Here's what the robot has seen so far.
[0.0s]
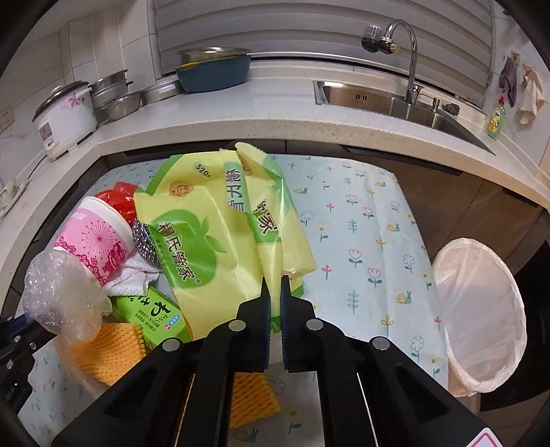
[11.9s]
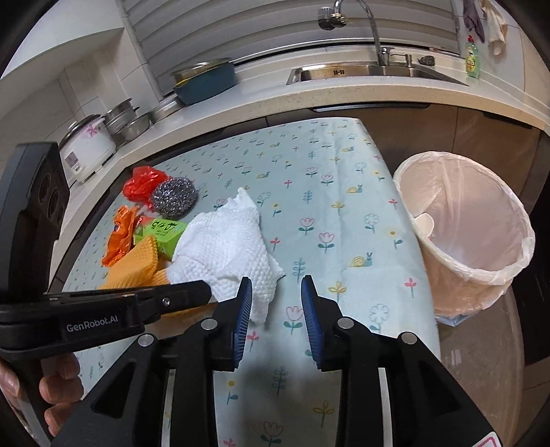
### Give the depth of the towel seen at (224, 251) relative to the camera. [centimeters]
16.7

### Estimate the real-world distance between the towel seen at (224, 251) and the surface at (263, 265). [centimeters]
3.6

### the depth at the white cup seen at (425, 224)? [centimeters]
32.7

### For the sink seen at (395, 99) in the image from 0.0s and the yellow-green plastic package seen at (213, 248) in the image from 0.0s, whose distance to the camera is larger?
sink

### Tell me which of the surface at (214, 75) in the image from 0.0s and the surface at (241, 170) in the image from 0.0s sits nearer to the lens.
surface at (241, 170) in the image from 0.0s

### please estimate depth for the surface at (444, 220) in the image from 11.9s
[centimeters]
34.0

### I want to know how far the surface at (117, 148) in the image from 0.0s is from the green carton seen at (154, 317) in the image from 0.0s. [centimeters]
47.0

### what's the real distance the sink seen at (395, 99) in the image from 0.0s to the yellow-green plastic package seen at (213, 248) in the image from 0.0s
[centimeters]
87.1

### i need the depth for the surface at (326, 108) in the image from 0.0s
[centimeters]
37.8

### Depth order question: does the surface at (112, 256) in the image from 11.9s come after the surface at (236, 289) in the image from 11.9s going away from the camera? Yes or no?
yes

